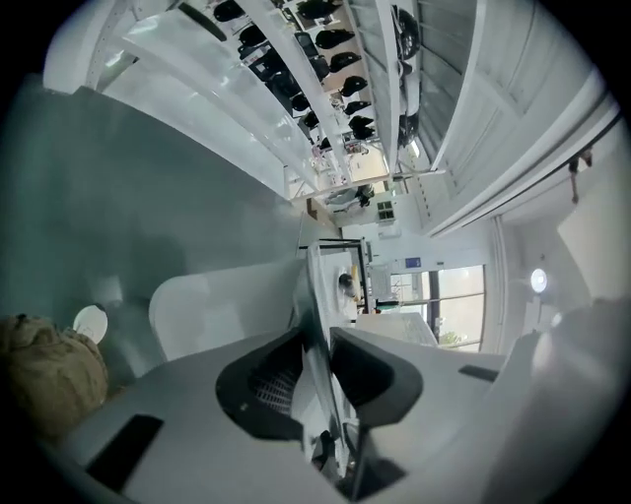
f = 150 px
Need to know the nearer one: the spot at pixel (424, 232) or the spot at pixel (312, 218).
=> spot at pixel (312, 218)
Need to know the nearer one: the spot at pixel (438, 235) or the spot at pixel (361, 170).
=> spot at pixel (438, 235)
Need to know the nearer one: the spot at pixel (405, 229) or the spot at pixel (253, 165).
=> spot at pixel (253, 165)
